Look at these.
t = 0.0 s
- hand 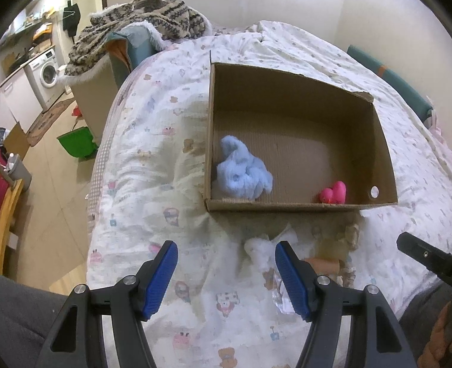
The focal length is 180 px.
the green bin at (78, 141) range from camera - 78 centimeters
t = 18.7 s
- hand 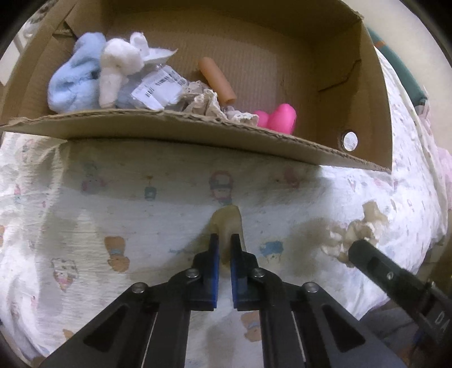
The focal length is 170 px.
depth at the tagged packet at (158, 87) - 11 centimeters
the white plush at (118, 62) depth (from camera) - 7 centimeters
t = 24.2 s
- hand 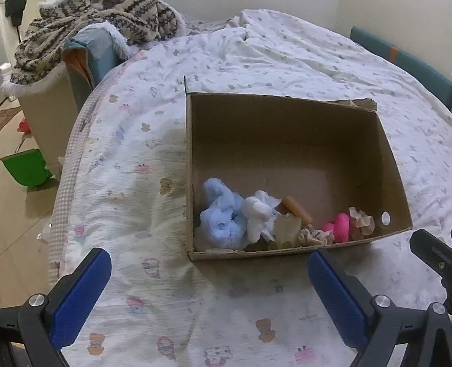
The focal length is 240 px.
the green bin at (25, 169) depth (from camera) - 80 centimeters
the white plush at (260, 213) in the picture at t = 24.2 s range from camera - 25 centimeters
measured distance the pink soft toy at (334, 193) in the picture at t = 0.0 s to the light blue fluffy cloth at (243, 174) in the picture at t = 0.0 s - 15 centimeters
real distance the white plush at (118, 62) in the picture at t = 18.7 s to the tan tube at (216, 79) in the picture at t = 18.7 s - 9 centimeters
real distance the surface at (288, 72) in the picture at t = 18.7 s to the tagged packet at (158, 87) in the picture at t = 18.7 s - 15 centimeters
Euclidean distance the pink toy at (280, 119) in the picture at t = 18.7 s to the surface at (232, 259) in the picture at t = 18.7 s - 11 centimeters
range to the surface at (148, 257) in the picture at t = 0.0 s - 20 centimeters
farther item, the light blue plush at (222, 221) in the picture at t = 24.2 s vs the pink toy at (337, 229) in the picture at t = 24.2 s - The pink toy
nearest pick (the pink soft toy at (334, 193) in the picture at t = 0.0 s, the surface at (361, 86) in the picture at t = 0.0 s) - The pink soft toy at (334, 193) in the picture at t = 0.0 s
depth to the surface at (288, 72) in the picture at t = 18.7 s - 16 centimeters
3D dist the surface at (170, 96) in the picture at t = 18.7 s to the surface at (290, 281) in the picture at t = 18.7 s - 19 centimeters
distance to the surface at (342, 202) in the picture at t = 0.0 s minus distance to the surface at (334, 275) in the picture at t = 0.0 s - 5 centimeters
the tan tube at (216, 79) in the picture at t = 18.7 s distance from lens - 13 centimeters
